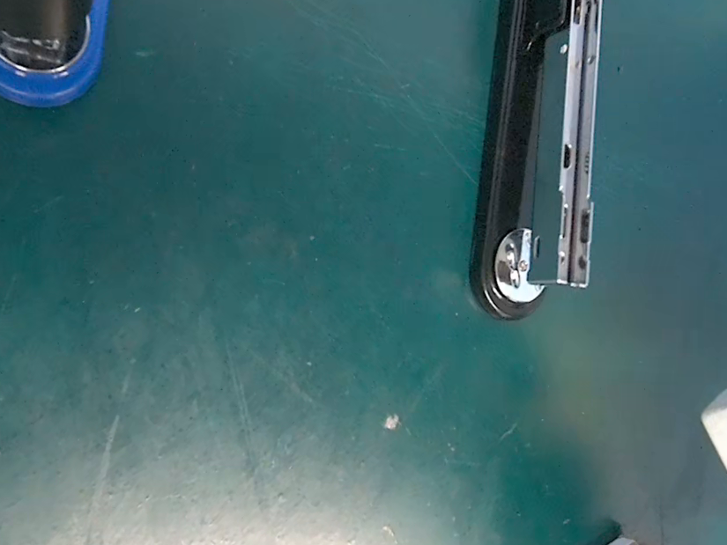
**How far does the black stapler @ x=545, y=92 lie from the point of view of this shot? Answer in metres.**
About 0.242 metres.

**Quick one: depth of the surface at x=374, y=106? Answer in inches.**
About 8.8 inches from the camera.

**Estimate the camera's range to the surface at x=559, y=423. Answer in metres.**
Roughly 0.271 metres.

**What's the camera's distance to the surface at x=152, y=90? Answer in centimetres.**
The camera is 18.8 centimetres from the surface at x=152, y=90.

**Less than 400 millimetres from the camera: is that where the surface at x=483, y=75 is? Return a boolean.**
true

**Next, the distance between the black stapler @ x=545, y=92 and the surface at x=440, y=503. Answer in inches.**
The distance is about 6.4 inches.

